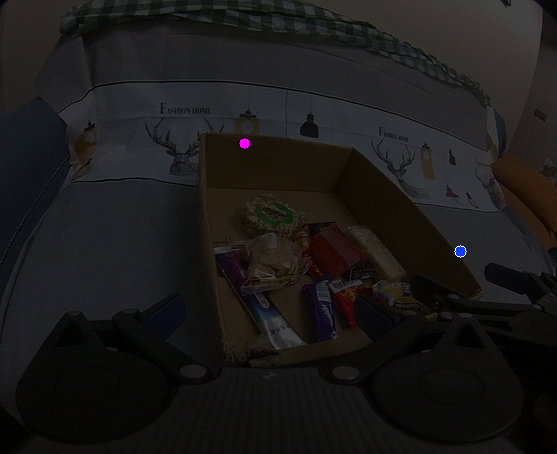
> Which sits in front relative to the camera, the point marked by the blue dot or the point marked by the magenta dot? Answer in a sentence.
I'd say the point marked by the magenta dot.
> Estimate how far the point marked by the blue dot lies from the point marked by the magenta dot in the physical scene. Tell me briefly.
Best guess: 545 mm.
